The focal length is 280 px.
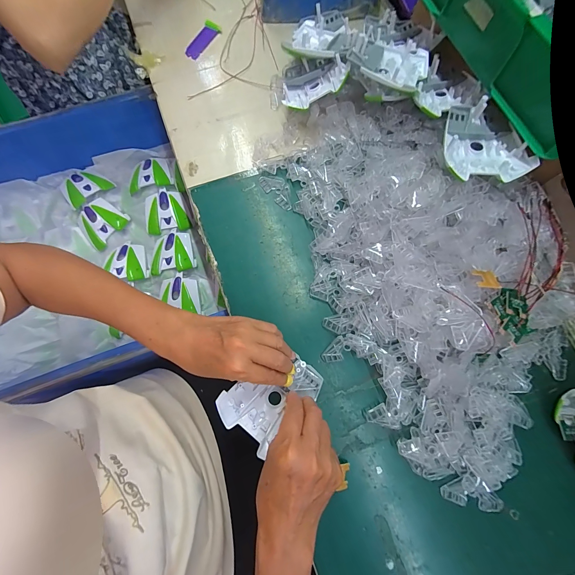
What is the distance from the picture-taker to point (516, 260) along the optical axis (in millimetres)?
321

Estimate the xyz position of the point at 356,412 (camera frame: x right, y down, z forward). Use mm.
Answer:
(84, 152, 336)

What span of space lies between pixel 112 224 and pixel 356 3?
607 millimetres

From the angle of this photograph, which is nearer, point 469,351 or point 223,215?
point 469,351

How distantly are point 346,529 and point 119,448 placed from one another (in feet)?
0.917

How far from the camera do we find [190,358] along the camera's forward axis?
0.905ft

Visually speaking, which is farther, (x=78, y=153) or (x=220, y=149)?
(x=78, y=153)

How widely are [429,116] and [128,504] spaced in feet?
1.995

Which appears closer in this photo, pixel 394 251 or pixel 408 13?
pixel 394 251

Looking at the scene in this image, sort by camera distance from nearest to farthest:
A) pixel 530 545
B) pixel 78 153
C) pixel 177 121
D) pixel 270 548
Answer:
pixel 270 548, pixel 530 545, pixel 177 121, pixel 78 153

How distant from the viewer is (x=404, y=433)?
32.7 cm

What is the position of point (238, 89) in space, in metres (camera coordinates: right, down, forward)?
(-0.082, -0.327, 0.456)

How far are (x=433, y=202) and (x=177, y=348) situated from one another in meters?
0.337

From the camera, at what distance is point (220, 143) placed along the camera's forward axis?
0.429 m

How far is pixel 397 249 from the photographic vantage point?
312mm

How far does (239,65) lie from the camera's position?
464mm

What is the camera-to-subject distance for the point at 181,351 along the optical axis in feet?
0.911

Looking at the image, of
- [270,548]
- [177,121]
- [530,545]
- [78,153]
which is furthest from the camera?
[78,153]

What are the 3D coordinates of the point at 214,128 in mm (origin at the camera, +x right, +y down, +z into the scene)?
(-117, -253, 439)

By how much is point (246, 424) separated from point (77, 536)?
6.32 inches

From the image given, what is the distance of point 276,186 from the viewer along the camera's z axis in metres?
0.411

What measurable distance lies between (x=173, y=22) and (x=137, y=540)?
758mm

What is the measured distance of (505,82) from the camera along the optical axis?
332 mm
